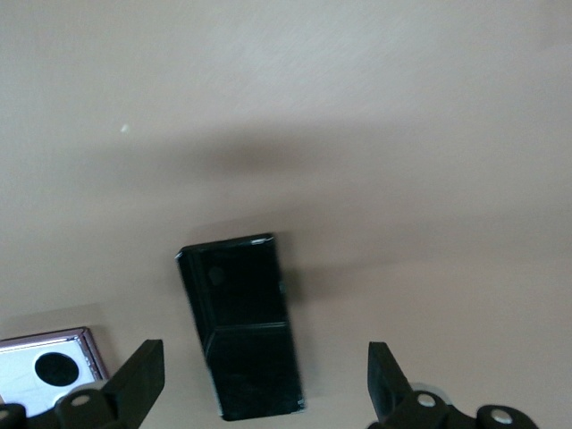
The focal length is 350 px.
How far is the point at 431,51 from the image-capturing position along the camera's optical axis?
212 millimetres

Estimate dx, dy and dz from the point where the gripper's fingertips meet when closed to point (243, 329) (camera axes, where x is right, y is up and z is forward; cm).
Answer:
(-2.3, -2.0, 9.1)

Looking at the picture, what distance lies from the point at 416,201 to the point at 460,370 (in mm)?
161

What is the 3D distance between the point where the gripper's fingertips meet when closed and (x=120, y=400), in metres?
0.07

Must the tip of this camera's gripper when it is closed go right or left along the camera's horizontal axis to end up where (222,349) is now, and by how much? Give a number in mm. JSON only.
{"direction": "left", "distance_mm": 39}

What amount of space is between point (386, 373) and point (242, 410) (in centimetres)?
20.6

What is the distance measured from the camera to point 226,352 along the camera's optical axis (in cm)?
26.0

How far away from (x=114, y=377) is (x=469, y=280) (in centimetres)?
24.9

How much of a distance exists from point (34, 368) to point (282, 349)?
0.19 m

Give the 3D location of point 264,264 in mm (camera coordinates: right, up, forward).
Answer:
(-16, -32, 240)

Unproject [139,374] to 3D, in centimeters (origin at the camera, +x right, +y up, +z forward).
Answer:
(-5.5, -5.8, 12.7)

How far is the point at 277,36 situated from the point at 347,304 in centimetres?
19.3

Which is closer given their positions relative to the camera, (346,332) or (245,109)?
(245,109)

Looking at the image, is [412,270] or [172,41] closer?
[172,41]

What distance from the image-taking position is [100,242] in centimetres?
24.4

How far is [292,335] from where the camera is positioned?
10.32 inches

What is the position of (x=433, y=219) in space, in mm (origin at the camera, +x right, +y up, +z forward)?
(104, -1, 249)

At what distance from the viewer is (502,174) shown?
241 mm

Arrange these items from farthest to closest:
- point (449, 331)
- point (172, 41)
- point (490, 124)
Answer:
point (449, 331)
point (490, 124)
point (172, 41)

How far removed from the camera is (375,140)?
0.752 ft

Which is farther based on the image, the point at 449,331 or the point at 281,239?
the point at 449,331

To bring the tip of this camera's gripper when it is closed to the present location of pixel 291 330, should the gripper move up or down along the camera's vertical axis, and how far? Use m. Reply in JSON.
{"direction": "down", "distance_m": 0.022}

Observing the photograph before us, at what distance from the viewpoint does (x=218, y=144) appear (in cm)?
22.5

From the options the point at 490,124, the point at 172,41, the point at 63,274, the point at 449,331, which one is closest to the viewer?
the point at 172,41

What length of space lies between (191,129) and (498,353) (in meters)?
0.30

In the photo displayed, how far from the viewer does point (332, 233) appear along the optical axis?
24.9 cm

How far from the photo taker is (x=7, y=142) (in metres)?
0.22
